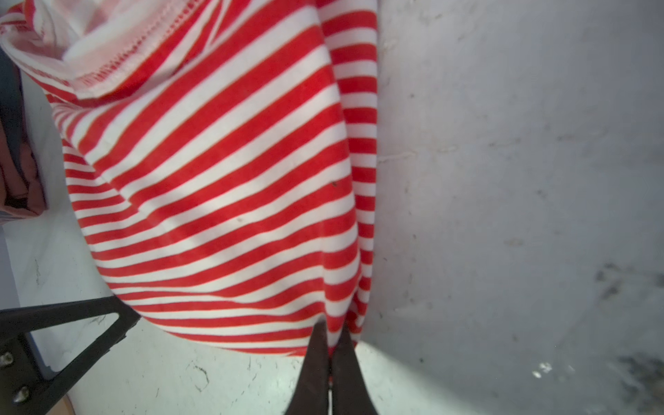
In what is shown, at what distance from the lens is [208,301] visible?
115 millimetres

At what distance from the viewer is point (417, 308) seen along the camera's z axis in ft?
0.281

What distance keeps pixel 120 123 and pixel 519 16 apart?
0.143 metres

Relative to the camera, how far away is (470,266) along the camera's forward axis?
7.6 cm

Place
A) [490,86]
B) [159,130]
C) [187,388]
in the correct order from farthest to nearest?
[187,388] > [159,130] > [490,86]

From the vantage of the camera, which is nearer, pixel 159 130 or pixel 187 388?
pixel 159 130

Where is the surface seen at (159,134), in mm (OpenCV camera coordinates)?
(-65, -24, 91)

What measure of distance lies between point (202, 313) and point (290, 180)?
86 millimetres

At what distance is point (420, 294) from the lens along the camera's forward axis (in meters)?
0.085

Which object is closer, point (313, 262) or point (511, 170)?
point (511, 170)

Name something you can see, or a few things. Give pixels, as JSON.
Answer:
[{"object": "rust-red shirt", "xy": [21, 187]}]

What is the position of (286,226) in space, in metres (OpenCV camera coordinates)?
(-0.016, 0.009, 0.091)

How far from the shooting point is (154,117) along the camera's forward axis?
90 mm

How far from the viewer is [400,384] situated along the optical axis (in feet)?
0.303

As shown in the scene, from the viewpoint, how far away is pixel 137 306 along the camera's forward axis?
0.136m

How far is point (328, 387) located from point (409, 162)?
69mm

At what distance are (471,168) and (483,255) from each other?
0.085 feet

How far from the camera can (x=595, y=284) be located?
6.3 centimetres
